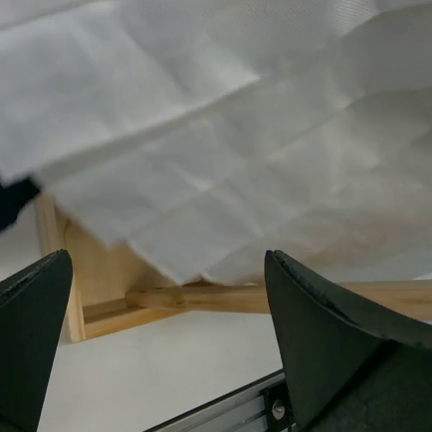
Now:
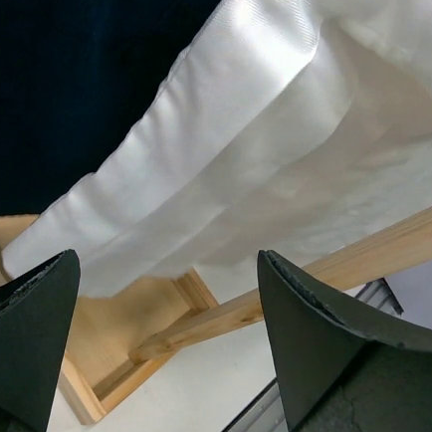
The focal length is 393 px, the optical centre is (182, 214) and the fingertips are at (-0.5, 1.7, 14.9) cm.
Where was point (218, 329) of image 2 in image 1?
[250, 306]
